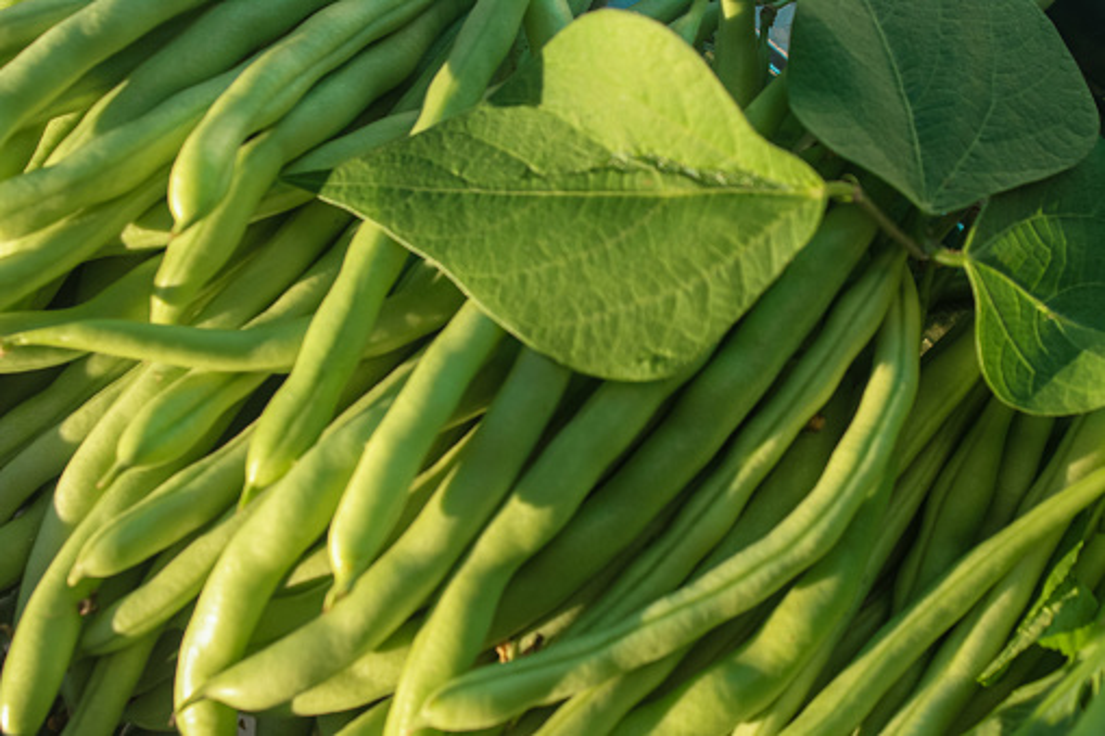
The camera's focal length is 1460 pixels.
(1) Depth to the green bean at (689,424), please.
Solution: roughly 29.9 cm
(2) Depth to the large green leaf at (600,202), please.
Solution: roughly 29.3 cm
(3) Depth to the leaf stem at (878,216), please.
Solution: roughly 30.7 cm
(4) Depth to pixel (463,485), please.
Solution: roughly 28.6 cm
(5) Depth to pixel (1025,153), please.
Solution: roughly 31.6 cm
